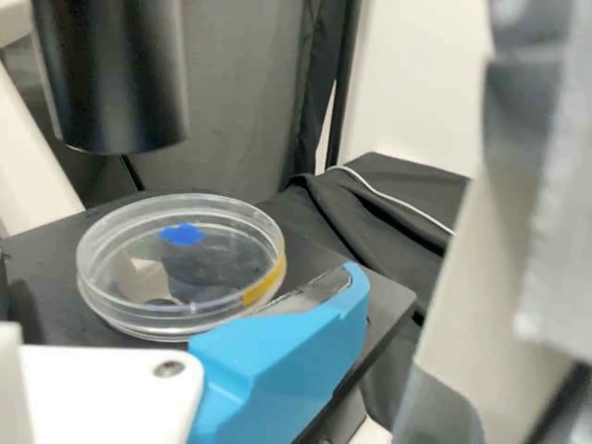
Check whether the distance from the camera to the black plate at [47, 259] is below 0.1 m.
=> No
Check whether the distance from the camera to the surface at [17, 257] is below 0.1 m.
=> No
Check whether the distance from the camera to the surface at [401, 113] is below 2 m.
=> Yes
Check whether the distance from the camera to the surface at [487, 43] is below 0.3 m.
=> No
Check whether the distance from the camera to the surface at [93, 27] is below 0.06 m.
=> No
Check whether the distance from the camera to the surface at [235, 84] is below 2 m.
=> Yes
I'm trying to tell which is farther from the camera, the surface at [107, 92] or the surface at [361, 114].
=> The surface at [361, 114]
